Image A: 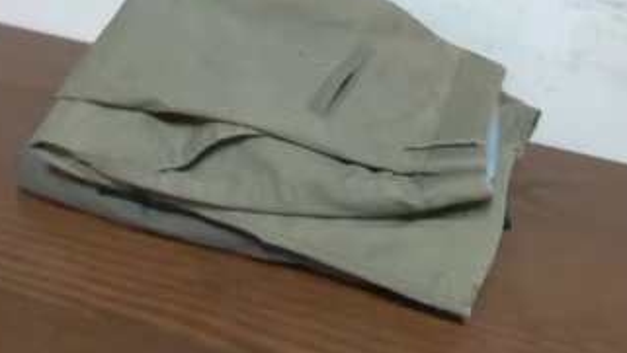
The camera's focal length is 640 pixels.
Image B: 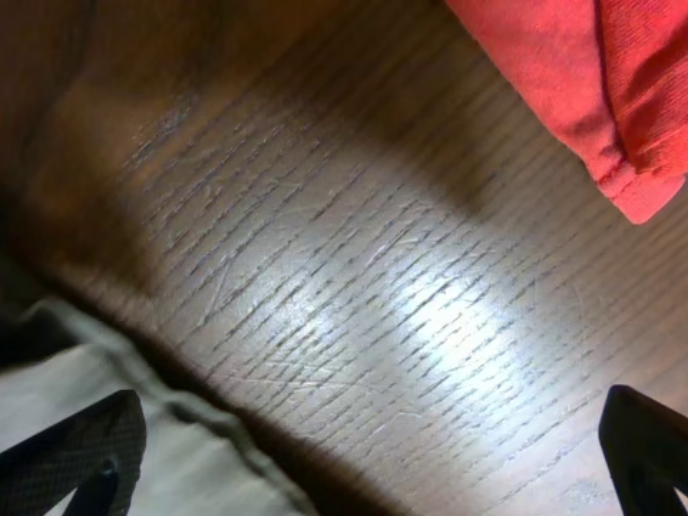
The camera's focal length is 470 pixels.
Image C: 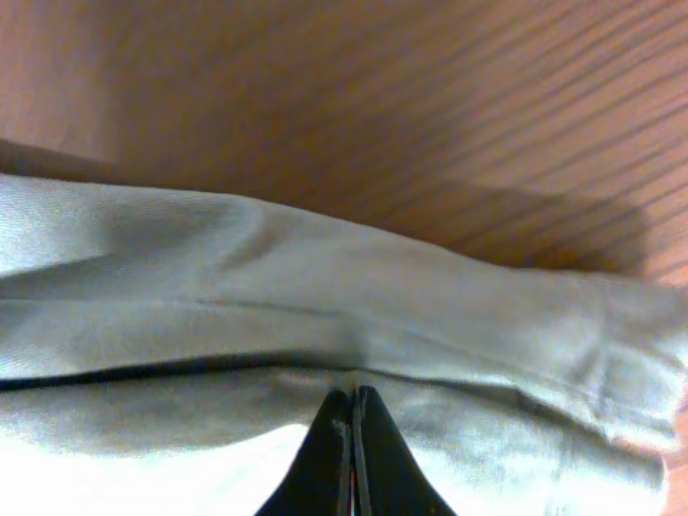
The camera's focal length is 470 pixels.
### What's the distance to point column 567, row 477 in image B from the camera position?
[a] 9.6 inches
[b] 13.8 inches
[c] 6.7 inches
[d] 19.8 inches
[c] 6.7 inches

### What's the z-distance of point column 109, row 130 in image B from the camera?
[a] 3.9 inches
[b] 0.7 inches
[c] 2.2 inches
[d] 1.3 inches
[a] 3.9 inches

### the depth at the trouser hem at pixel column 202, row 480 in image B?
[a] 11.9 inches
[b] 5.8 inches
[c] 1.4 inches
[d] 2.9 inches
[b] 5.8 inches

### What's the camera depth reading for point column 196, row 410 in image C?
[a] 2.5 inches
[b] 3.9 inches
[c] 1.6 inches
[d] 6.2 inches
[b] 3.9 inches

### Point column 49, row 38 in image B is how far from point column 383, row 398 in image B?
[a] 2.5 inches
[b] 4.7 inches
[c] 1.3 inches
[b] 4.7 inches

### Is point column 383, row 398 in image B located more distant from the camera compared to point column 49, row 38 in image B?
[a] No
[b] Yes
[b] Yes

